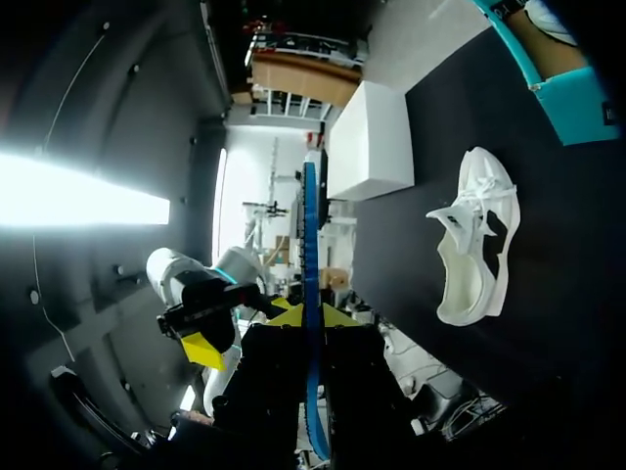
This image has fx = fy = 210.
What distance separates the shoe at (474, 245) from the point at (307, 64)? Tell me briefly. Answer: I'd say 3.41 m.
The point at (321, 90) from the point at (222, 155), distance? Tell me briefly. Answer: They're about 2.75 m apart.
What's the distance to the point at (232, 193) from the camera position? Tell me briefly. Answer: It's roughly 4.46 m from the lens.
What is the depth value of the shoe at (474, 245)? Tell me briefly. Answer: Estimated at 0.21 m.
